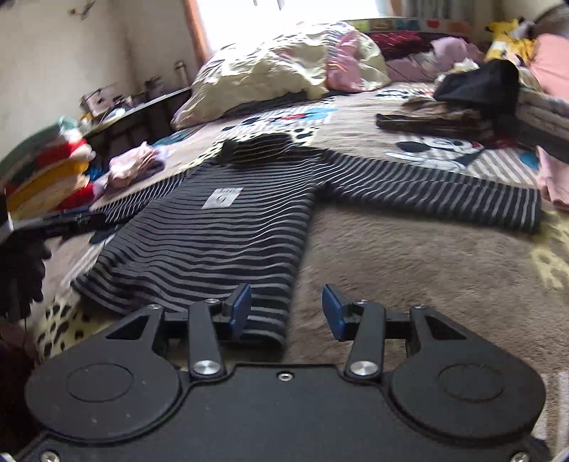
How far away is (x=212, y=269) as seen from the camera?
25.0 centimetres

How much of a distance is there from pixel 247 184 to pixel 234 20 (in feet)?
6.265

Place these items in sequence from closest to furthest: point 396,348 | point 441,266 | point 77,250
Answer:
point 396,348, point 441,266, point 77,250

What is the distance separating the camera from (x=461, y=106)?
0.425 m

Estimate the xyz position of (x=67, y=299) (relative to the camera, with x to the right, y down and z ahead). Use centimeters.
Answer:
(-31.5, 10.1, 27.4)

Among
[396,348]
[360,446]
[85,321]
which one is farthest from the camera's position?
[85,321]

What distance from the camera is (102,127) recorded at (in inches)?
46.40

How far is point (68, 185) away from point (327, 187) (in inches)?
26.17

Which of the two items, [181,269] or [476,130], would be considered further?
[476,130]

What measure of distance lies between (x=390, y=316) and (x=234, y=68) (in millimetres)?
1245

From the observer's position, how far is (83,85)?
4.681 ft

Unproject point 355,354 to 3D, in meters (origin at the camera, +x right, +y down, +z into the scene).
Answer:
(0.018, 0.033, 0.062)

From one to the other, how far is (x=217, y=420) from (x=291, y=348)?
0.147 meters

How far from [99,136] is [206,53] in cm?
106.1

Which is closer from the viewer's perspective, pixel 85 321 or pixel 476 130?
pixel 85 321

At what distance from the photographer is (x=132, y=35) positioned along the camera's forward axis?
1634 mm

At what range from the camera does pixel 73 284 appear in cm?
23.6

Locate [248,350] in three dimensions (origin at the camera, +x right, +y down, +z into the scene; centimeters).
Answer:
(-2.8, 9.1, 18.4)

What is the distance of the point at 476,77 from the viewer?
1.262ft

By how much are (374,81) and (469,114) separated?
835mm

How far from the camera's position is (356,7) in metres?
1.257

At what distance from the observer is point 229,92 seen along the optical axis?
1019 millimetres
